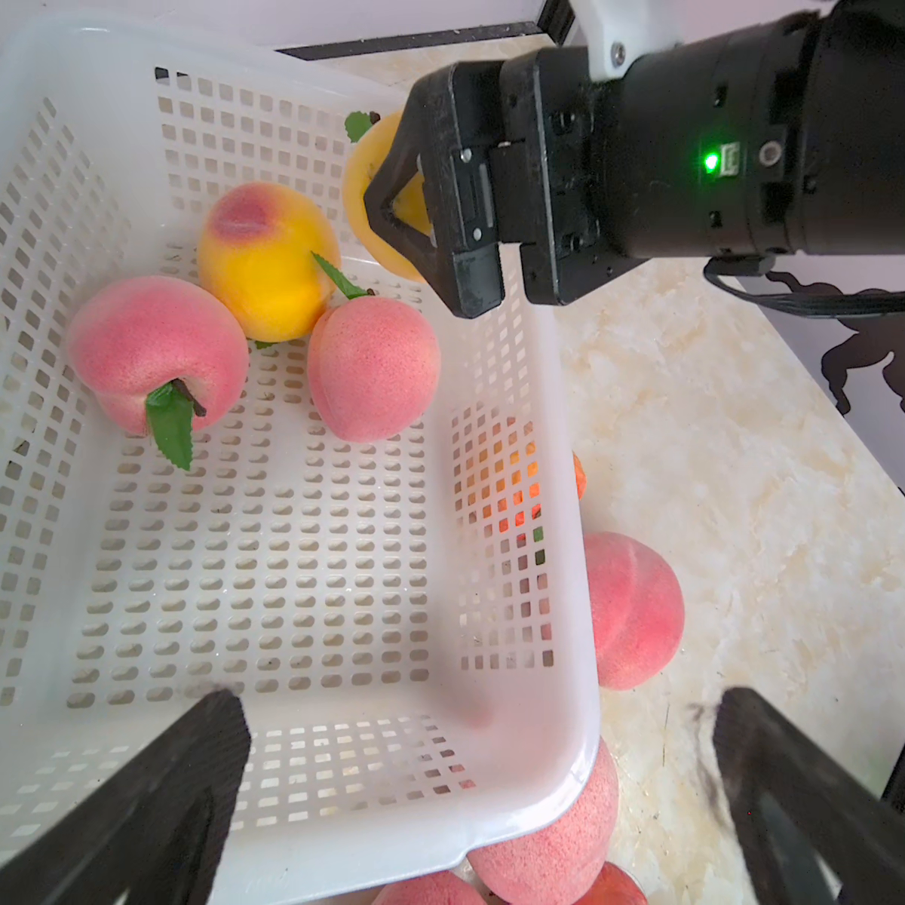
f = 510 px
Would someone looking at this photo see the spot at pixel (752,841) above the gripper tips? No.
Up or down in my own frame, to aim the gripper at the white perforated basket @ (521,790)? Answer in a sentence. For pointing at the white perforated basket @ (521,790), the required vertical shift in the tool frame is down.
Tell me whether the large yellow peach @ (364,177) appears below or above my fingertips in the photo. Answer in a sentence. The large yellow peach @ (364,177) appears above the fingertips in the photo.
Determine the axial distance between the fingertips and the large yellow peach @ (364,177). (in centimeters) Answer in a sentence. Moving straight along its axis, the tool tip reaches the level of the large yellow peach @ (364,177) after 17.0 centimetres.
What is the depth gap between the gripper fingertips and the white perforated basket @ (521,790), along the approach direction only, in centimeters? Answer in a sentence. The along-axis distance from the fingertips to the white perforated basket @ (521,790) works out to 5.1 centimetres.
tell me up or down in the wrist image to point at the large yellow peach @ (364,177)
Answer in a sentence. In the gripper's camera frame, the direction toward the large yellow peach @ (364,177) is up.
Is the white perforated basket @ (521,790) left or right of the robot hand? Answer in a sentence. The lateral correction needed for the white perforated basket @ (521,790) is to the right.
